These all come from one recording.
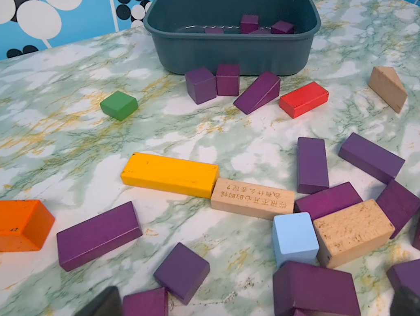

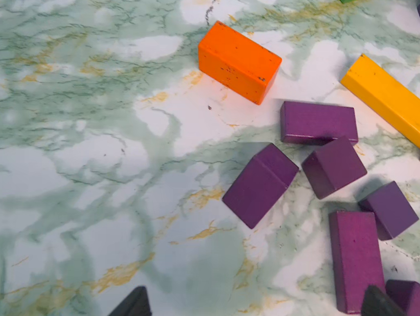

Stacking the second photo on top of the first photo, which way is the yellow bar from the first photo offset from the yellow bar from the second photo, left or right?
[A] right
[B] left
B
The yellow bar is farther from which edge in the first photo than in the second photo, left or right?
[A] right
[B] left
A
